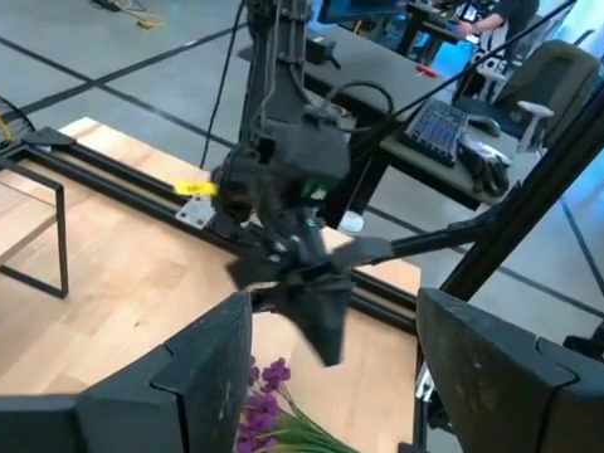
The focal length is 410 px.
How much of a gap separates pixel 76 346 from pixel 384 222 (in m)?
2.19

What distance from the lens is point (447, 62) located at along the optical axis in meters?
3.47

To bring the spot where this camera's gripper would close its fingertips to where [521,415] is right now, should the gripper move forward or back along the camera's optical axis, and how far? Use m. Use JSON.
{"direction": "back", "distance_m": 0.045}

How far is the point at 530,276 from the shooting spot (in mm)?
2673

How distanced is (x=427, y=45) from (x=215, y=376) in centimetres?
376.7

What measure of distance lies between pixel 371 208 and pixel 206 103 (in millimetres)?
1419

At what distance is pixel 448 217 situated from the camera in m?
2.85

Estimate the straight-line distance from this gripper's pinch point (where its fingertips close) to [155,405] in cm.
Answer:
6.5

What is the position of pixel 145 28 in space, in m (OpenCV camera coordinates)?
(-1.410, -1.782, 3.622)

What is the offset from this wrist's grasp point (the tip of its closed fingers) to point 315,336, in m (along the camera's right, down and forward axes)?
(0.005, 0.087, 0.286)

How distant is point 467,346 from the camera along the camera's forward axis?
0.261 feet

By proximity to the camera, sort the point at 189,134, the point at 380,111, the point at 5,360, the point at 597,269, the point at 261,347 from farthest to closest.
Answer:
the point at 597,269 > the point at 189,134 > the point at 380,111 > the point at 261,347 > the point at 5,360

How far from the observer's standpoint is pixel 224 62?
11.958ft

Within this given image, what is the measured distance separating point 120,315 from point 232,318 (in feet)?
1.64

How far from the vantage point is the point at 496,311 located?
2.29 meters

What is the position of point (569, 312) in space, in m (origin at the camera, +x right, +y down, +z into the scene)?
(1.652, 0.533, 2.523)

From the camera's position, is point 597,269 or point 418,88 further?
point 597,269

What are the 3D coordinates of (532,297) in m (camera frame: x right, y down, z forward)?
(1.416, 0.437, 2.506)

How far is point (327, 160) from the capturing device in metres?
0.36

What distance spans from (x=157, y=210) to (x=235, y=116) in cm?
242.9

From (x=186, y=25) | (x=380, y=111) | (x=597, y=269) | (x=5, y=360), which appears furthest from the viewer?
(x=186, y=25)

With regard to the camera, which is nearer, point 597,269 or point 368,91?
point 368,91

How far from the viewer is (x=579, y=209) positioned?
366.9 cm

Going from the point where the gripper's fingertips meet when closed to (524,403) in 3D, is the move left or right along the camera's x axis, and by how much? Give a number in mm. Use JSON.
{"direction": "right", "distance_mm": 27}

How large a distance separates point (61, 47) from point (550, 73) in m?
3.48

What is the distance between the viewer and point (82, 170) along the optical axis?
2.260 ft

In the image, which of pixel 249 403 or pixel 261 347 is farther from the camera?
pixel 261 347
